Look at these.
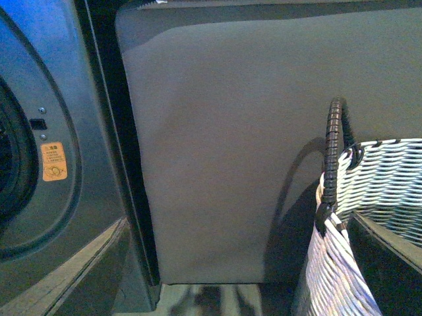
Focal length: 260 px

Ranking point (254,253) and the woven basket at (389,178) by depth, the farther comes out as point (254,253).
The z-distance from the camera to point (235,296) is five hundred seventy millimetres.
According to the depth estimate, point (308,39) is three hundred seven millimetres from the camera.
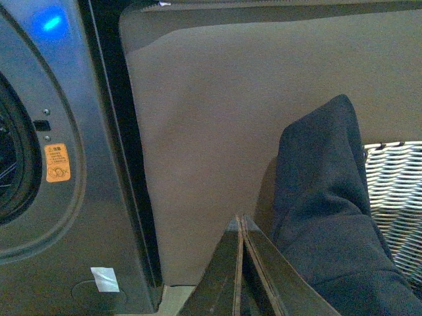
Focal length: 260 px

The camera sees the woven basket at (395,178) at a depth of three hundred ninety-four millimetres.
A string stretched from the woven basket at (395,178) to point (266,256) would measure four hundred fifteen millimetres.
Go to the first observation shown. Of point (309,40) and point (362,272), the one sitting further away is point (309,40).
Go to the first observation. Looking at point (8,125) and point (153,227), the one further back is point (153,227).
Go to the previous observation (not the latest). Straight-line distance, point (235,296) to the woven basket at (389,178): three hundred eighty-nine millimetres.
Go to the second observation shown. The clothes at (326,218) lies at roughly two hundred three millimetres from the camera.
